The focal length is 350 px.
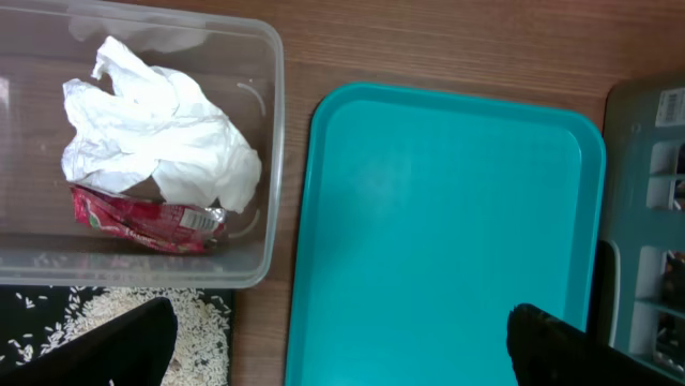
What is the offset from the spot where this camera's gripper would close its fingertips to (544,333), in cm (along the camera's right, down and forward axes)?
(4.7, -0.2, -1.6)

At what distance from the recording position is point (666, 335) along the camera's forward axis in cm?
30.2

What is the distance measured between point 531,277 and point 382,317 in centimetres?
16.4

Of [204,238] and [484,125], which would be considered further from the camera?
[484,125]

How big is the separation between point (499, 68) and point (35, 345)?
20.34 inches

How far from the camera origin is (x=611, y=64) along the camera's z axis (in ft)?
1.219

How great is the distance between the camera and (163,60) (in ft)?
0.995

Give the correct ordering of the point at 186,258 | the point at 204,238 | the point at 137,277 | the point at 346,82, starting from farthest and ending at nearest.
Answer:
the point at 346,82 > the point at 204,238 > the point at 186,258 > the point at 137,277

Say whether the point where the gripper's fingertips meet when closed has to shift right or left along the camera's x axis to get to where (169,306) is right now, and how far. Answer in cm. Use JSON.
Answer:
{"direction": "left", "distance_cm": 4.6}

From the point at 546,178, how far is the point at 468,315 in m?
0.165

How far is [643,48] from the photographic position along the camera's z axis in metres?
0.375

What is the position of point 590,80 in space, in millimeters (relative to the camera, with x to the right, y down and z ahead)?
(265, -121, 369)

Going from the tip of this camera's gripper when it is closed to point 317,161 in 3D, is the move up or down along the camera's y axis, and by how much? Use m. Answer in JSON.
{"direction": "up", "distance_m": 0.065}

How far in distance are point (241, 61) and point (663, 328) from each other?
440 mm

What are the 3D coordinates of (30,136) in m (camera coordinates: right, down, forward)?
(-0.282, -0.052, 0.309)

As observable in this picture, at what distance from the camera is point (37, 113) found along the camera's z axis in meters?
0.309

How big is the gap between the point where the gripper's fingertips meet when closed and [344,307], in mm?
261

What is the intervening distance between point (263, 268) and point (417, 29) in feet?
0.899

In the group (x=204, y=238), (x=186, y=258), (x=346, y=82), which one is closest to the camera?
(x=186, y=258)

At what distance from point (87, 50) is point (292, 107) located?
17.8 centimetres

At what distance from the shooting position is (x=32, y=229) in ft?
1.024

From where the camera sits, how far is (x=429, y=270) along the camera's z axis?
1.158 feet

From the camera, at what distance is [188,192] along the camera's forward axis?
1.042ft

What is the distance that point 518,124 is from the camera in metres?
0.358

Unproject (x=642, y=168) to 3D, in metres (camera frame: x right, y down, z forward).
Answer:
(0.284, -0.024, 0.326)

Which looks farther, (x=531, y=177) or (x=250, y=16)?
(x=531, y=177)

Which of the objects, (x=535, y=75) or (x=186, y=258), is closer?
(x=186, y=258)
